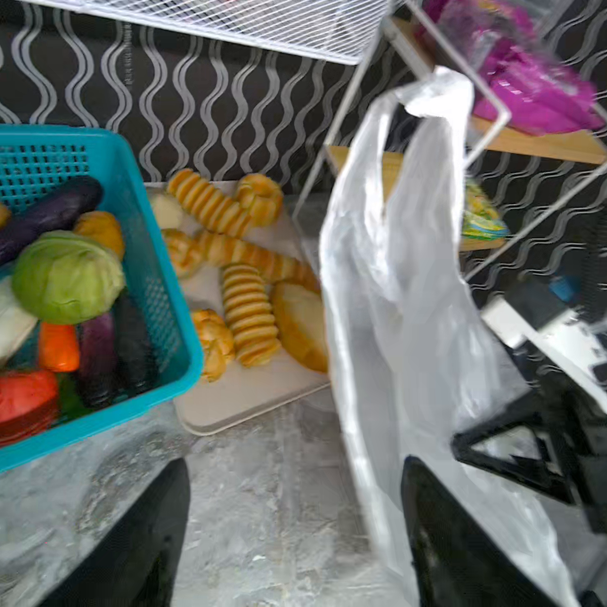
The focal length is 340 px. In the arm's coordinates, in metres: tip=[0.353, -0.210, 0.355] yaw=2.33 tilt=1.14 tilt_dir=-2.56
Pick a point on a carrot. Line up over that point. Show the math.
Carrot: pixel (58, 346)
Going straight down, the gripper lands at: (176, 536)
Gap right in the image ≈ -0.155 m
Gap up in the image ≈ 0.154 m
Image right, in the arm's axes = (cos(yaw), sin(yaw)) = (cos(2.33), sin(2.33)) = (-0.688, 0.725)
Image up, in the arm's axes = (-sin(yaw), cos(yaw)) = (-0.725, -0.688)
Move = gap right × image right + gap up × image up = -0.155 × (-0.688, 0.725) + 0.154 × (-0.725, -0.688) = (-0.005, -0.218) m
Goal = tip + move = (0.353, -0.210) + (-0.005, -0.218) = (0.348, -0.428) m
Length of the move = √((-0.005)² + (-0.218)²) = 0.218 m
Already lined up (within 0.02 m)? 0.218 ≥ 0.02, so no
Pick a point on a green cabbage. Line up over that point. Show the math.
Green cabbage: pixel (68, 274)
Going straight down, the gripper lands at: (176, 536)
Gap right in the image ≈ -0.150 m
Gap up in the image ≈ 0.192 m
Image right, in the arm's axes = (cos(yaw), sin(yaw)) = (cos(2.33), sin(2.33)) = (-0.688, 0.725)
Image up, in the arm's axes = (-sin(yaw), cos(yaw)) = (-0.725, -0.688)
Move = gap right × image right + gap up × image up = -0.150 × (-0.688, 0.725) + 0.192 × (-0.725, -0.688) = (-0.036, -0.241) m
Goal = tip + move = (0.353, -0.210) + (-0.036, -0.241) = (0.317, -0.451) m
Length of the move = √((-0.036)² + (-0.241)²) = 0.244 m
Already lined up (within 0.02 m)? 0.244 ≥ 0.02, so no
